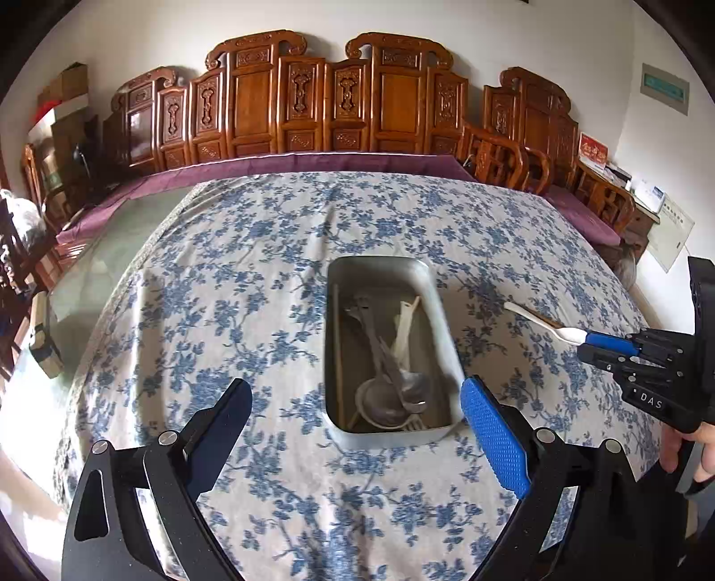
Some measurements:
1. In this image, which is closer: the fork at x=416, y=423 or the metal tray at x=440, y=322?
The fork.
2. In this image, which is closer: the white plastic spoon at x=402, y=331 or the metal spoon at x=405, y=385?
The metal spoon.
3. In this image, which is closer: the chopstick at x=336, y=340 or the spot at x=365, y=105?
The chopstick at x=336, y=340.
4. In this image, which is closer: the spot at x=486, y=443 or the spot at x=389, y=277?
The spot at x=486, y=443.
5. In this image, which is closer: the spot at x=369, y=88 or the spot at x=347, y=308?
The spot at x=347, y=308.
